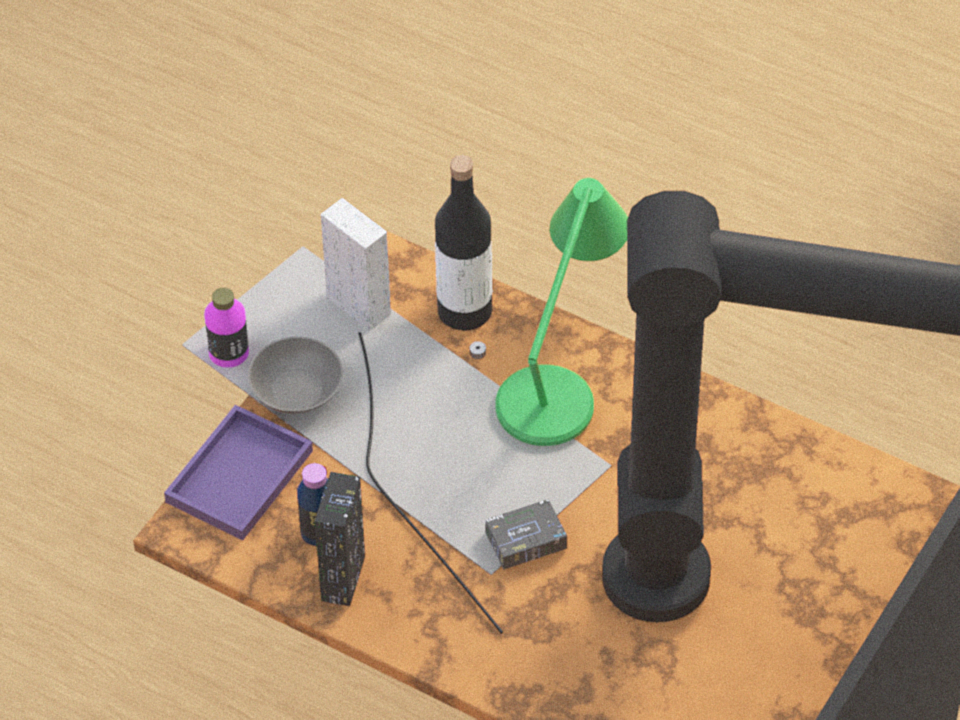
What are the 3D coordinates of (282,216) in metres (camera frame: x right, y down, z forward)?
(-0.335, -0.243, 5.867)

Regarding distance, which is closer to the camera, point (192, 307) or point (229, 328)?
point (229, 328)

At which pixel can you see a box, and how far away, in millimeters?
(340, 538), 4341 millimeters

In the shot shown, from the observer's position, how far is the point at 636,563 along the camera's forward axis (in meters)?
4.399

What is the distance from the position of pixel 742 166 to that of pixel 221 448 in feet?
5.242

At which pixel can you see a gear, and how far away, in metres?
(477, 350), 4.703 metres

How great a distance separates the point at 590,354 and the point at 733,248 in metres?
0.787

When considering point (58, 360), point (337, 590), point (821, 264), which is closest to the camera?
point (821, 264)

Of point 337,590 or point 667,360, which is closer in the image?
point 667,360

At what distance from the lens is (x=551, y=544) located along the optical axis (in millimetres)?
4484

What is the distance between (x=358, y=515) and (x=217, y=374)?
1295 millimetres

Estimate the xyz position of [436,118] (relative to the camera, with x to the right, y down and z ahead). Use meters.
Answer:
(-0.075, -0.419, 6.003)

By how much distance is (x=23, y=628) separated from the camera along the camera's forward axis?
17.546ft

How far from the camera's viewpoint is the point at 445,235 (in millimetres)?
4598

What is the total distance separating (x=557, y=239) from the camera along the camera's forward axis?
465.3cm

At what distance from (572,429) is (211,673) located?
952 mm

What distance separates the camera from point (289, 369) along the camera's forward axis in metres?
4.691

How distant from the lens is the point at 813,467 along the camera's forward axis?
4.588 meters

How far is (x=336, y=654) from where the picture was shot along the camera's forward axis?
209.11 inches
